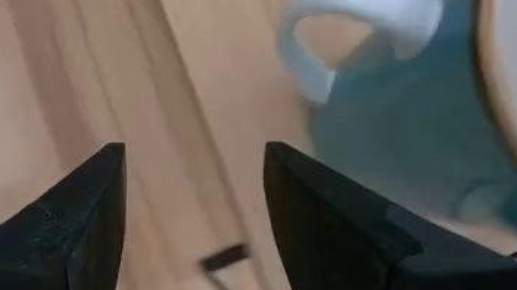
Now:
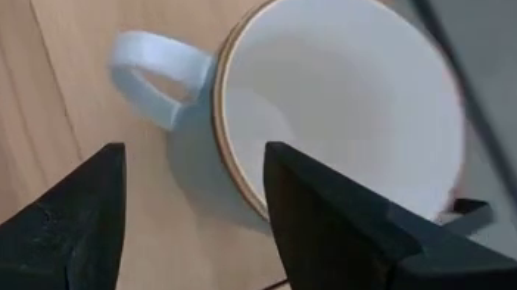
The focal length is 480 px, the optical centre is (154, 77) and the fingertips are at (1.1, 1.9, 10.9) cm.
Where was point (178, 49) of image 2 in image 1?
out of view
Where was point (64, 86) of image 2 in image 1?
[185, 54]
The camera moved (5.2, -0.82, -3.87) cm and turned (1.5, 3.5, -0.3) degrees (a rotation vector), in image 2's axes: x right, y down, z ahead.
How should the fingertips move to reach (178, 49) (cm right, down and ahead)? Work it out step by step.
Same point in image 1: out of view, so can't triangulate
Depth by eye: about 17.6 cm
Right of the camera = (x - centre x) * depth / focal length = (178 - 154) * 17.6 / 480 = 0.9 cm
Down from the camera = (y - centre y) * depth / focal length = (49 - 77) * 17.6 / 480 = -1.0 cm
Offset = (right, down, depth) - fingertips = (0.9, -1.0, 17.6) - (1.1, 1.9, 10.9) = (-0.2, -2.9, 6.7) cm
Between the fingers? no
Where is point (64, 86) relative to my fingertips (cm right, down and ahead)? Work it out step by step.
Same point in image 1: (185, 54)
Lens distortion: small
Corrected for the turn = (185, 54) rotated by (-1.5, -3.5, 0.3) degrees = (156, 67)
Shift in x = 156 - 64 = 92 px
Pixels from centre = 156 - 154 = 2 px
Depth = (focal length * move right - pixels from centre * move ahead) / shift = (480 * 5.2 - 2 * (-3.87)) / 92 = (2496 - (-7.74)) / 92 = 2503.74 / 92 = 27.2 cm
Right of the camera = (x - centre x) * depth / focal length = (64 - 154) * 27.2 / 480 = -5.1 cm
Down from the camera = (y - centre y) * depth / focal length = (86 - 77) * 27.2 / 480 = 0.5 cm
Offset = (right, down, depth) - fingertips = (-5.1, 0.5, 27.2) - (1.1, 1.9, 10.9) = (-6.2, -1.4, 16.3) cm
Between the fingers? no
